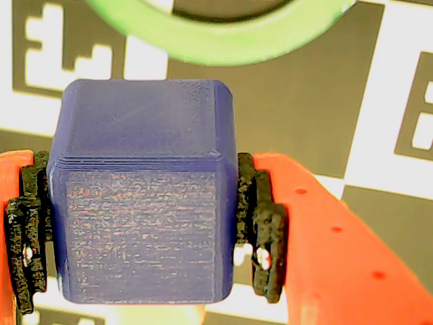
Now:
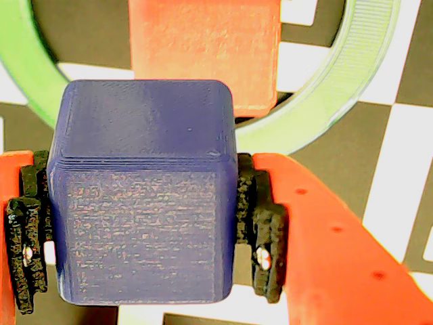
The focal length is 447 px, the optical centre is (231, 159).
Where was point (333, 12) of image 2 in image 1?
out of view
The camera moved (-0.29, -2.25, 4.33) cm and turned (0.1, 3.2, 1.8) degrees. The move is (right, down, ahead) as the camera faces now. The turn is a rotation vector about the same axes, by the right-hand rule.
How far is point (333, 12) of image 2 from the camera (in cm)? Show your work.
Match in image 1: out of view, so can't triangulate
Depth by eye: about 8.5 cm
